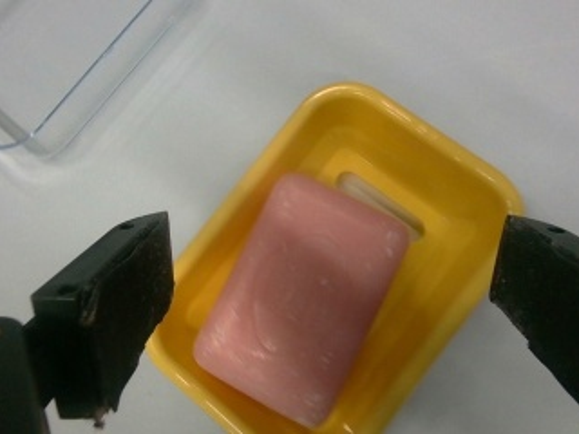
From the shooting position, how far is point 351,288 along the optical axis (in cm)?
13.1

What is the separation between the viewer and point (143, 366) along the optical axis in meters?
0.17

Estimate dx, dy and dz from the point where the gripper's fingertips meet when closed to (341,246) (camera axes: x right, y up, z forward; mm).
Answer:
(8, -2, 21)

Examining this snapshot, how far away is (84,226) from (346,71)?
146 mm

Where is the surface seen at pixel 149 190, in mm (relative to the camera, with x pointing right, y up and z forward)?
(-67, 13, 188)

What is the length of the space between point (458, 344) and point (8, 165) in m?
0.23

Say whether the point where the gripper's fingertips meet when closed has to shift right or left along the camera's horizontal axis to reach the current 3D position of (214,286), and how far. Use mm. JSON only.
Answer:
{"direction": "left", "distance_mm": 39}

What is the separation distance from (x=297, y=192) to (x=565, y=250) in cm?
8.4

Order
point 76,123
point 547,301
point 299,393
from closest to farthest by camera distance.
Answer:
point 547,301 → point 299,393 → point 76,123

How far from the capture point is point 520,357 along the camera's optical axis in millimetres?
160

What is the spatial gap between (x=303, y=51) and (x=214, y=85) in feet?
0.15

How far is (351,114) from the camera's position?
15.5 centimetres

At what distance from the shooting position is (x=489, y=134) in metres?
0.17

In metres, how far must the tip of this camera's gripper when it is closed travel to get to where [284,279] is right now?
0.03

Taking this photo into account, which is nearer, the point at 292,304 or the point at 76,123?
the point at 292,304

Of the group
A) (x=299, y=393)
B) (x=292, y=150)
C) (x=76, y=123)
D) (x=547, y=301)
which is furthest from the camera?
(x=76, y=123)

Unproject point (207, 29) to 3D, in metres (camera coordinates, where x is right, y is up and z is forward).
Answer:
(-0.041, 0.094, 0.197)

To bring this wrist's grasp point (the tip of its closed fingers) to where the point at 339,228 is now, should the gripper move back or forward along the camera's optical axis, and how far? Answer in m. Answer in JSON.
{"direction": "forward", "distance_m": 0.022}

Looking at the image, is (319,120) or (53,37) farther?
(53,37)

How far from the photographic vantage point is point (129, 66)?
0.651 ft

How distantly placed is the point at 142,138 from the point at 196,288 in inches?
3.37

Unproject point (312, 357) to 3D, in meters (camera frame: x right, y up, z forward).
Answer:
(0.007, -0.046, 0.129)

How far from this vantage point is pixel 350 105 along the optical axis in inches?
5.93

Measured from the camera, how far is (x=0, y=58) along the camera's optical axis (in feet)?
0.68

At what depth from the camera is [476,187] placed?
5.60 inches

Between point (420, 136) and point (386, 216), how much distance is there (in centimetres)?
3.3

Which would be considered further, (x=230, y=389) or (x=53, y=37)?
(x=53, y=37)
